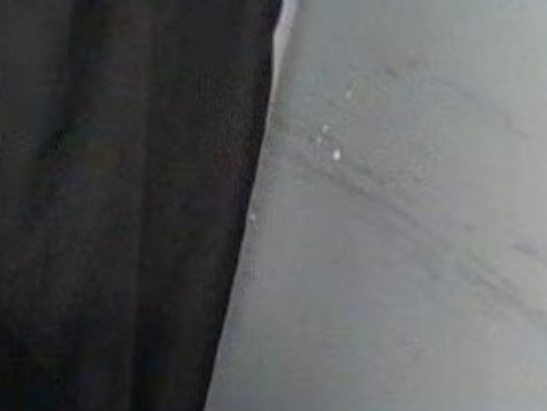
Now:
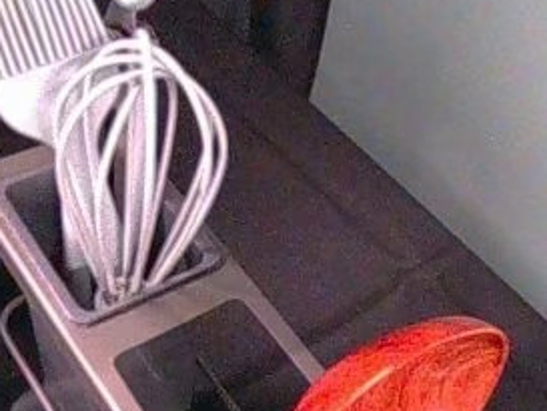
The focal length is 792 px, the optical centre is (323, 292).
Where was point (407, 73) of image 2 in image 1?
out of view
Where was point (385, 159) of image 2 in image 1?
out of view
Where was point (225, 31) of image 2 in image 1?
out of view
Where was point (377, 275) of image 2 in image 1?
out of view
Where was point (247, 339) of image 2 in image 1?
out of view
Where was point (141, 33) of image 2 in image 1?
out of view
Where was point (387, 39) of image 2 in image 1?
out of view
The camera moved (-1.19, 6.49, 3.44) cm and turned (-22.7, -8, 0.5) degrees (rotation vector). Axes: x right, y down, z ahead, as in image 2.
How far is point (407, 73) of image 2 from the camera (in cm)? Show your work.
Match in image 1: out of view, so can't triangulate
Estimated depth: about 90.3 cm
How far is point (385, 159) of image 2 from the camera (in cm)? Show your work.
Match in image 1: out of view, so can't triangulate
Estimated depth: about 100.5 cm
